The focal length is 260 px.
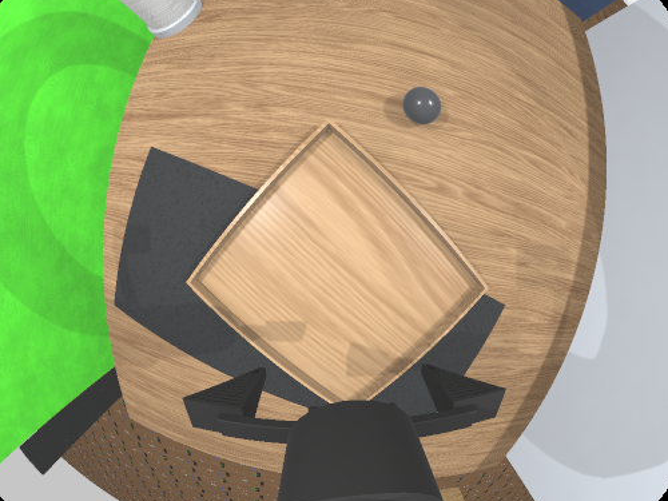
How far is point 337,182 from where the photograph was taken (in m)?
0.264

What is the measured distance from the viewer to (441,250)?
10.87 inches

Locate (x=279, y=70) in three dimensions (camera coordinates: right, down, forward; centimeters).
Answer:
(-6.3, -21.3, 24.7)

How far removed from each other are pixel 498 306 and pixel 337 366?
0.748 feet

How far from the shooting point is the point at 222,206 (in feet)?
0.882

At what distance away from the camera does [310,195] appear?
0.872 feet

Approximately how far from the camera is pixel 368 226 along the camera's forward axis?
0.890 feet

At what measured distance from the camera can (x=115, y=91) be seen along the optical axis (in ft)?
1.032

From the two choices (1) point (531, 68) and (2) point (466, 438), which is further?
(2) point (466, 438)

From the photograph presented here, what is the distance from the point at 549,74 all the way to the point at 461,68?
19.4 cm

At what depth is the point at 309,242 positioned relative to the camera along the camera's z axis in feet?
0.896

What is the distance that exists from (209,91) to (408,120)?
243 millimetres

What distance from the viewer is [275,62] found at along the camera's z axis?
245 millimetres

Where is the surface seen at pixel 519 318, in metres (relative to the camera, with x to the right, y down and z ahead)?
(0.267, 0.098, 0.295)

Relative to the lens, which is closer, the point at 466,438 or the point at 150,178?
the point at 150,178

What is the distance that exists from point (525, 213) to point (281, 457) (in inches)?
20.79
